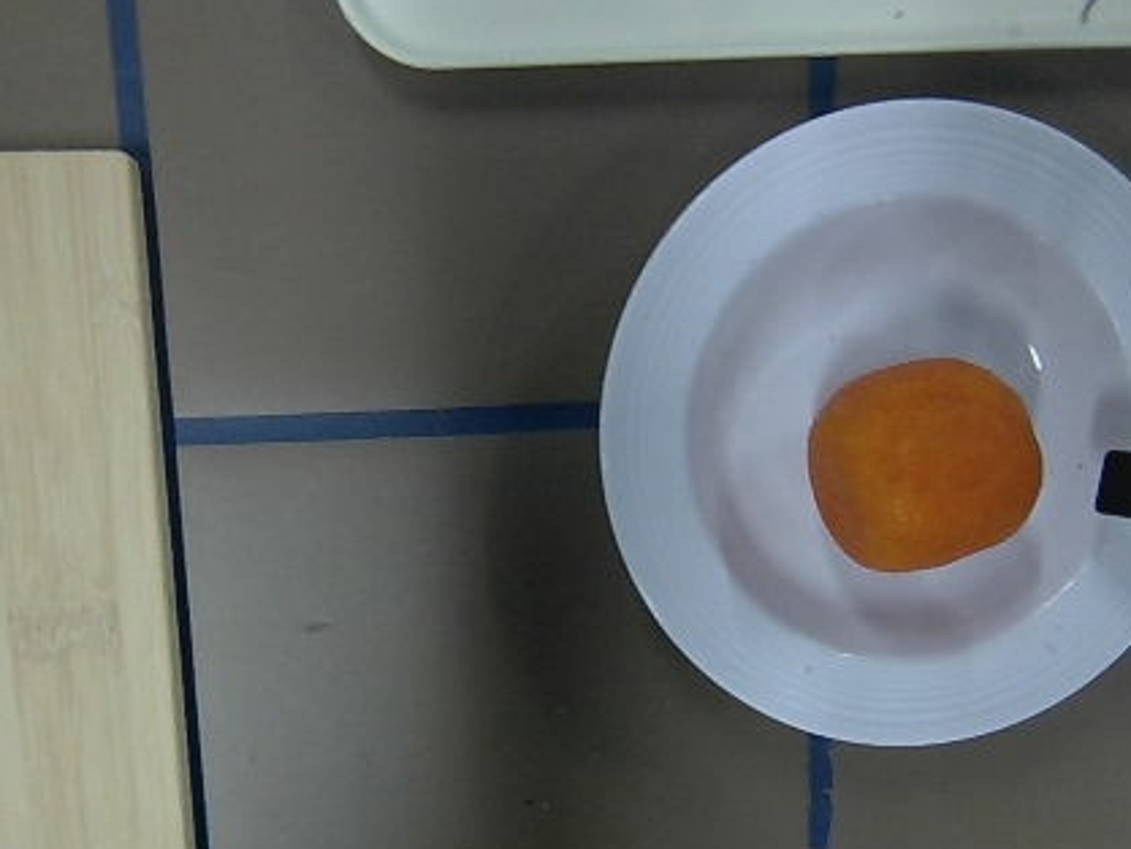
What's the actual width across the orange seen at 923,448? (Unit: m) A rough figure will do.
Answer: 0.07 metres, roughly.
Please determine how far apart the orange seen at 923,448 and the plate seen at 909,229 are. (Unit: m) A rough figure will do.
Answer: Best guess: 0.09 metres.
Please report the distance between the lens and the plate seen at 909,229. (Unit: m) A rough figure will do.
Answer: That's 0.44 metres.
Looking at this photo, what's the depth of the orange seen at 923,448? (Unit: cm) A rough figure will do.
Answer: That's 40 centimetres.
